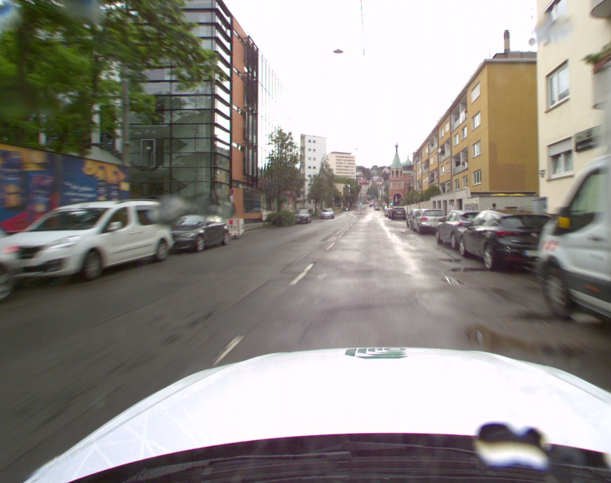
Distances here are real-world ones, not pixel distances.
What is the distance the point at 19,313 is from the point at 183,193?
77.7 feet

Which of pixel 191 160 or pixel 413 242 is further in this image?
pixel 191 160

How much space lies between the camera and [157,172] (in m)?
31.3

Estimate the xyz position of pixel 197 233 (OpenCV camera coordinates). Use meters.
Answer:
(-3.65, -0.33, 14.04)

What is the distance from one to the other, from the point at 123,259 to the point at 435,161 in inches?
2187

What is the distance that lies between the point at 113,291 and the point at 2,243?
185cm

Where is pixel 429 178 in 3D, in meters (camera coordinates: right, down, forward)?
(22.27, -11.09, 63.54)

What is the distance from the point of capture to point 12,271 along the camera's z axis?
24.2 ft

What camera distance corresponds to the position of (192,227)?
1378cm

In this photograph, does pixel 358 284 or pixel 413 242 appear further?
pixel 413 242

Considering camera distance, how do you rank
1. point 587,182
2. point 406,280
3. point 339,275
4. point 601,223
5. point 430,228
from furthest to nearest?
point 430,228 → point 339,275 → point 406,280 → point 587,182 → point 601,223

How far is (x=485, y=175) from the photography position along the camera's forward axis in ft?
103

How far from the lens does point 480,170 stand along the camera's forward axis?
109 ft

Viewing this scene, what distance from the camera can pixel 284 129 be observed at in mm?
33347

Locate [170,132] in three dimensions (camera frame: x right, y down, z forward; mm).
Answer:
(-10498, -8611, 31412)

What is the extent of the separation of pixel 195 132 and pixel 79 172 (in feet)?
52.9

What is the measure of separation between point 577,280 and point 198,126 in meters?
29.1

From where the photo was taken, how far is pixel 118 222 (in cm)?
989

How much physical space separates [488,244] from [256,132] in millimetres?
31327

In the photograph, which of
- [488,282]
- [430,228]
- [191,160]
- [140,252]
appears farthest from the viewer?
[191,160]

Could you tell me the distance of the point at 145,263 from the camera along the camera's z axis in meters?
11.1

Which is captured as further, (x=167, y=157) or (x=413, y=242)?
(x=167, y=157)

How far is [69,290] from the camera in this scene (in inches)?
331
